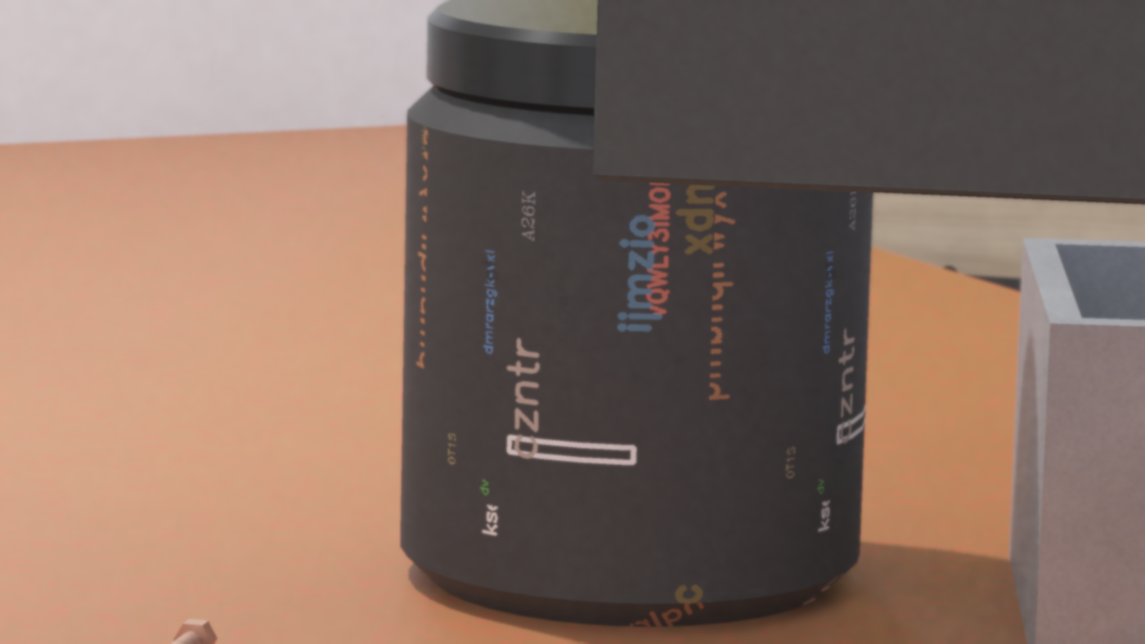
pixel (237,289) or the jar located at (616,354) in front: jar located at (616,354)
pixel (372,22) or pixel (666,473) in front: pixel (666,473)
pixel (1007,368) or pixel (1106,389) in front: pixel (1106,389)
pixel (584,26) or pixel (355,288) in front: pixel (584,26)
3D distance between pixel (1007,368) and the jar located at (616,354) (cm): 28.0
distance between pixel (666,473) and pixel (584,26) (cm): 8.3
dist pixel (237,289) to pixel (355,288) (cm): 3.1
